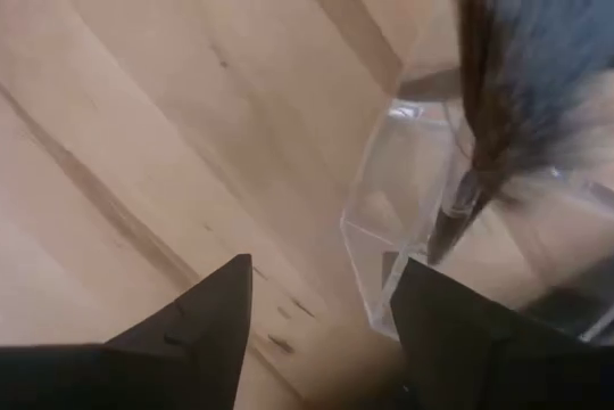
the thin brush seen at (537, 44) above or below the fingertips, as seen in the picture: above
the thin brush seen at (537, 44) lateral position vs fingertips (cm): 8.9 to the right
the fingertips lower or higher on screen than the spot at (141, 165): lower
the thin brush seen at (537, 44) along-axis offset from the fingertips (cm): 6.4
